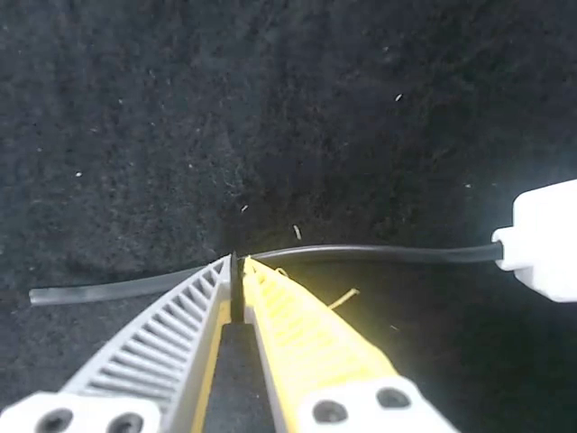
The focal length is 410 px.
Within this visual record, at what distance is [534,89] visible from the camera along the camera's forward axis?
11.0 cm

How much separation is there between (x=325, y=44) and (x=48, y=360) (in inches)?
4.87

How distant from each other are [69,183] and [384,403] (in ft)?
0.319

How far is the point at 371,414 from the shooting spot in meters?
0.068

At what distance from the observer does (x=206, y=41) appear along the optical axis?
0.108 meters

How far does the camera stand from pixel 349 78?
10.9cm

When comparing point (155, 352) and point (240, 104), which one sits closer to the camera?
point (155, 352)

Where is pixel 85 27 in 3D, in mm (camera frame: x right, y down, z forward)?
(-50, -48, 107)

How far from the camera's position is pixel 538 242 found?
0.357 ft

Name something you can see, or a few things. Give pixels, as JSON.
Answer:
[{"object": "thin cable", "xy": [379, 253]}]

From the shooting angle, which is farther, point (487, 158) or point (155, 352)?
point (487, 158)

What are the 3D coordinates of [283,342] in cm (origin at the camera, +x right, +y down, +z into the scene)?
(0.1, 2.9, 9.0)

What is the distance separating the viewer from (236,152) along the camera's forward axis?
114mm

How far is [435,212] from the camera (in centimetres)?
11.7

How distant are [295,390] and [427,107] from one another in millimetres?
79

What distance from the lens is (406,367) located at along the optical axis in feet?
0.416
